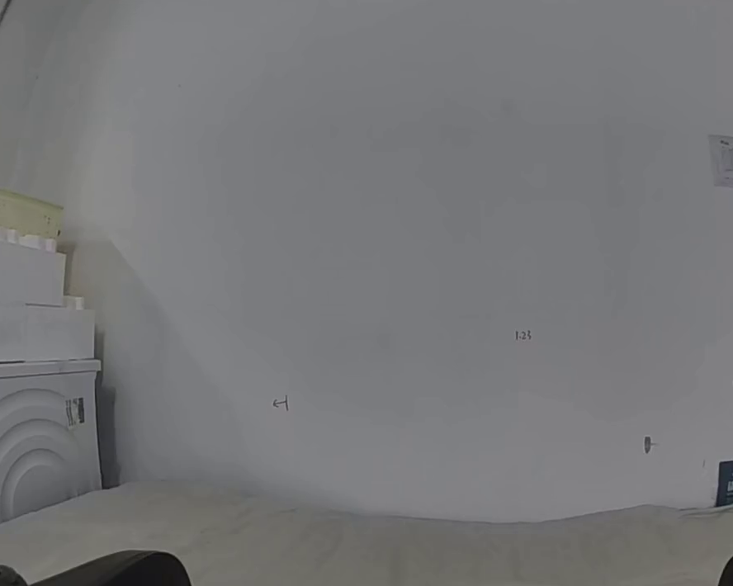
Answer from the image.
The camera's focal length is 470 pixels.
- Estimate the depth separation of the spot at (192, 370) relative to the spot at (640, 181). Measure in centimeters.
= 25.7
- which one closer to camera, the spot at (730, 470) or the spot at (193, 36)?
= spot at (730, 470)
- how far away is the spot at (688, 391) from the camera in this shot
Measure in centimeters.
= 98.2
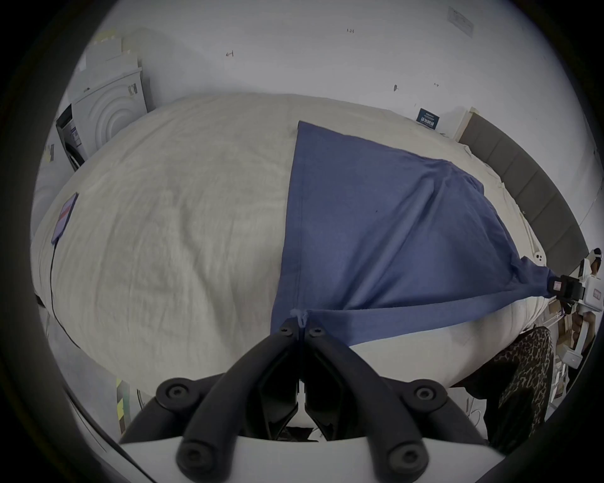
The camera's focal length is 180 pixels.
- which one closer to camera, the spot at (369, 251) or the spot at (441, 222)?
= spot at (369, 251)
- how far away is the spot at (215, 297) from the camera in this shot
Measure in centimeters.
= 15.5
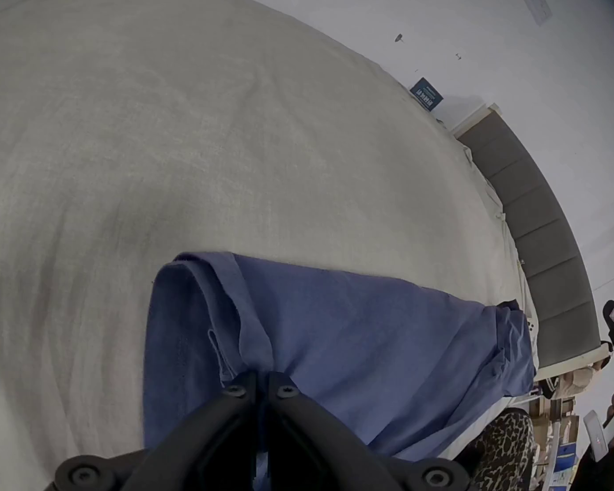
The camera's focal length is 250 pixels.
- which one closer to camera, the spot at (391, 156) or the spot at (330, 252)?
= spot at (330, 252)
- how far away is the spot at (104, 98) from the camera in this shot
Measure in centimeters.
= 11.9
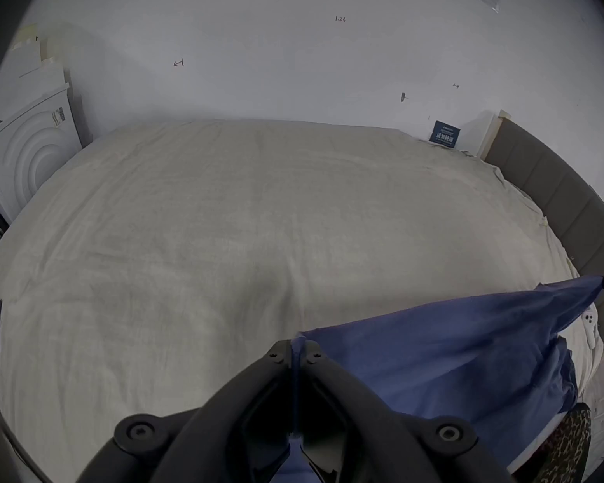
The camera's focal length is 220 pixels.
- which one closer to camera, the spot at (161, 136) or the spot at (149, 314)?
= spot at (149, 314)
- how far away is the spot at (207, 351) from the camera in this shot
Measure in centimeters.
= 21.8
